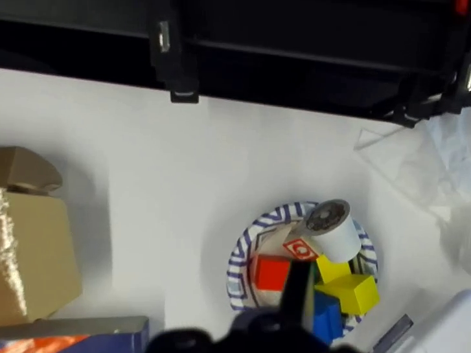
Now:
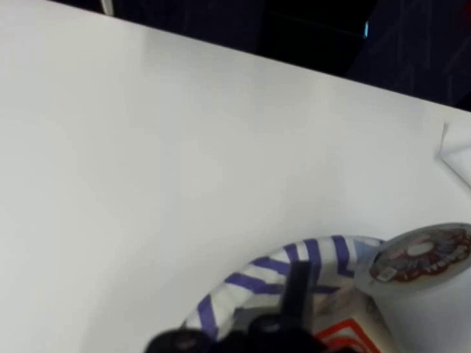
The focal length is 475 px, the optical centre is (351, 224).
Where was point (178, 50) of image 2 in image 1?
[223, 108]
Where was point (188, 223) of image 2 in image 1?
[235, 191]
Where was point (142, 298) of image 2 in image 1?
[219, 223]
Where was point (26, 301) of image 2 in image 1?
[176, 225]
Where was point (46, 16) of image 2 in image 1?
[165, 100]
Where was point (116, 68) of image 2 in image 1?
[197, 122]
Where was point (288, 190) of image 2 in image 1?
[278, 173]
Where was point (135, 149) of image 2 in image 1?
[209, 159]
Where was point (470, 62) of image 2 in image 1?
out of view
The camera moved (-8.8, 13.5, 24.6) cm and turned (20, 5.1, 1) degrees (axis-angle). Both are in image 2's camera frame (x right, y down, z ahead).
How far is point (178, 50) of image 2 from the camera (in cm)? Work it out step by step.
Match in image 1: (223, 108)
Lens distortion: small
With the camera's turn undone = (223, 108) rotated by (-20, -5.1, -1) degrees = (179, 278)
Disparity in y = 278 - 50 = 228 px
Pixels from centre = 278 - 224 = 54 px
Depth = (focal length * move down - pixels from centre * move ahead) / disparity = (475 * 13.5 - 54 * 24.6) / 228 = (6412.5 - 1328.4) / 228 = 5084.1 / 228 = 22.3 cm
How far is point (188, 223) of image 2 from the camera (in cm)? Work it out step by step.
Match in image 1: (235, 191)
Lens distortion: small
With the camera's turn undone = (235, 191) rotated by (-20, -5.1, -1) degrees = (184, 365)
Disparity in y = 365 - 223 = 142 px
Pixels from centre = 365 - 224 = 141 px
Depth = (focal length * move down - pixels from centre * move ahead) / disparity = (475 * 13.5 - 141 * 24.6) / 142 = (6412.5 - 3468.6) / 142 = 2943.9 / 142 = 20.7 cm
